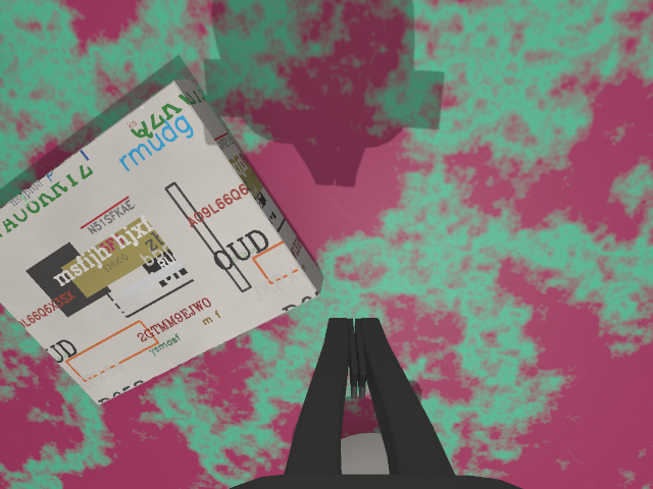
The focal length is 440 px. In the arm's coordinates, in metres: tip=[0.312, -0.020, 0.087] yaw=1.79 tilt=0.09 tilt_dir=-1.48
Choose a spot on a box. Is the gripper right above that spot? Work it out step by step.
Box: pixel (149, 248)
Spot straight below the gripper: (358, 243)
Gap right in the image ≈ -0.125 m
Gap up in the image ≈ 0.002 m
Image right, in the arm's axes = (cos(yaw), sin(yaw)) = (cos(1.79), sin(1.79)) = (-0.217, 0.976)
Image up, in the arm's axes = (-sin(yaw), cos(yaw)) = (-0.976, -0.217)
Move = gap right × image right + gap up × image up = -0.125 × (-0.217, 0.976) + 0.002 × (-0.976, -0.217) = (0.025, -0.122) m
Goal = tip + move = (0.312, -0.020) + (0.025, -0.122) = (0.337, -0.142) m
Distance to move = √(0.025² + (-0.122)²) = 0.125 m
Lined up (within 0.02 m)? 0.125 ≥ 0.02, so no
